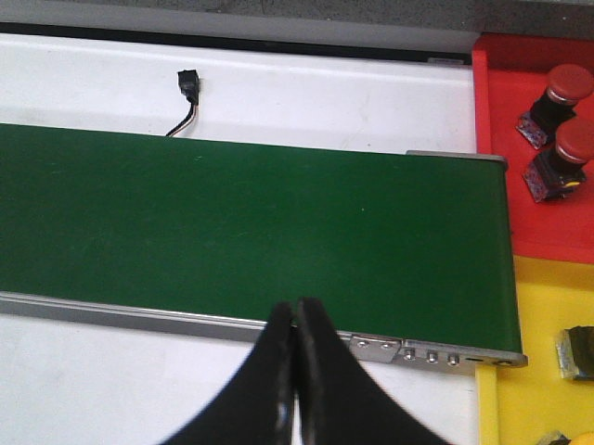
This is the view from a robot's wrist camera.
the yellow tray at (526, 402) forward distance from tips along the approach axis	0.172 metres
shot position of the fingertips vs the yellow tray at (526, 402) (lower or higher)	higher
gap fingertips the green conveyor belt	0.239 metres
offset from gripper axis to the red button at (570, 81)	0.226 metres right, 0.038 metres up
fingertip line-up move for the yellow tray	0.167 metres right, 0.180 metres down
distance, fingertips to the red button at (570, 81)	0.380 metres
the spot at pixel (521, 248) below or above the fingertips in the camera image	above
